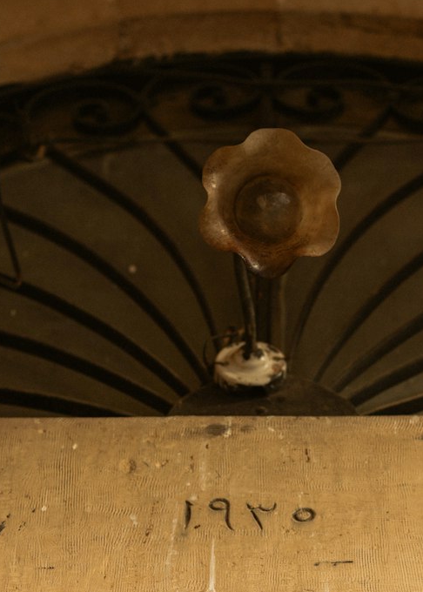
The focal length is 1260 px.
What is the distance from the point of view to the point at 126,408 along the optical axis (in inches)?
89.4

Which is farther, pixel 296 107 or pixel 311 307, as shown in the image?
pixel 296 107

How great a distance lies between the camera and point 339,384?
2284mm

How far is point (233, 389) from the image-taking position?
7.05 feet

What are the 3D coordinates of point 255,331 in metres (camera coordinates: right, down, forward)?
(0.08, 0.06, 2.18)

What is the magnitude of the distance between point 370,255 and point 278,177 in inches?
27.9

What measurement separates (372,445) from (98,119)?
1.29 m

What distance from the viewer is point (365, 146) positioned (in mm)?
2813

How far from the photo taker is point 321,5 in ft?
9.51

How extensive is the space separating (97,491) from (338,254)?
3.05 ft

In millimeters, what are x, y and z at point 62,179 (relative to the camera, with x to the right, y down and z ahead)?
(-320, -248, 2764)

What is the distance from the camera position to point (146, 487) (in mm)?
1796

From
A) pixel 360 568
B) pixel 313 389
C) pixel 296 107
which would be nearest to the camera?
pixel 360 568

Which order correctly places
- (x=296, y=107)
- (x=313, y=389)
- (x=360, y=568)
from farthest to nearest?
(x=296, y=107) → (x=313, y=389) → (x=360, y=568)

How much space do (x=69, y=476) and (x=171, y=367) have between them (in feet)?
1.87

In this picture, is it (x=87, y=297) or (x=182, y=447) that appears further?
(x=87, y=297)

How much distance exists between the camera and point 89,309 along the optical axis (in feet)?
8.08

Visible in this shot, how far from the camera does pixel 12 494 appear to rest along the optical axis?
1.79 meters

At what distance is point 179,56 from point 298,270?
2.27 ft

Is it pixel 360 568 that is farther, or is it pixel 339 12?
pixel 339 12

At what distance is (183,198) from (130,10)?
49 cm

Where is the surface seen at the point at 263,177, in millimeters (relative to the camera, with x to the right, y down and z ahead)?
(77, -174, 1878)

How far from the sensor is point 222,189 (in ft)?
6.14
